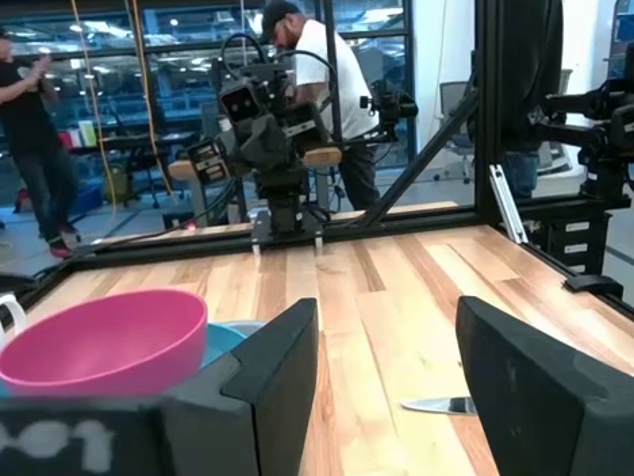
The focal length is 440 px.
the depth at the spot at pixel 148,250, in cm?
79.3 centimeters.
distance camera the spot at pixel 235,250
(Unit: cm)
78.7 centimeters.
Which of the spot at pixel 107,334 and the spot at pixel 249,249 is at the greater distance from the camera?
The spot at pixel 249,249.
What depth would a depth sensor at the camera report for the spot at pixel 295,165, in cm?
69.1 centimeters.
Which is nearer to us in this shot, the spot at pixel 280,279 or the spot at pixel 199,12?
The spot at pixel 280,279.
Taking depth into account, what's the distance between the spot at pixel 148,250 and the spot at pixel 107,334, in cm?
39.1 centimeters.
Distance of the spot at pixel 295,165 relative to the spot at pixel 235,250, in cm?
19.9 centimeters.
